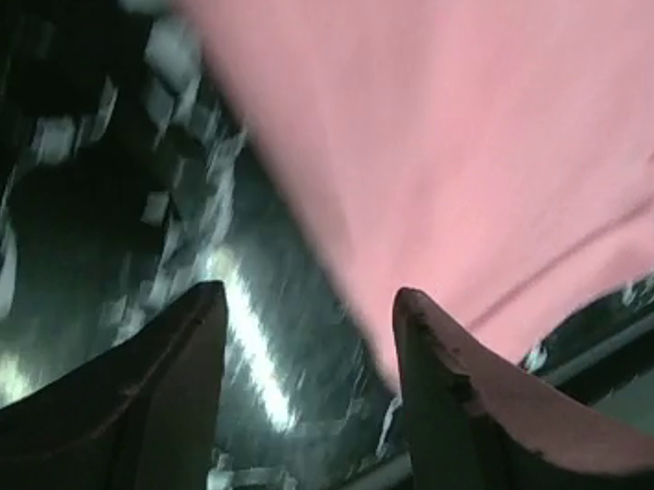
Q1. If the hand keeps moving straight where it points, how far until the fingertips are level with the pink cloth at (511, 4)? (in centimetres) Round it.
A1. 5

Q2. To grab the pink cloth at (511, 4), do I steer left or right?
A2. right

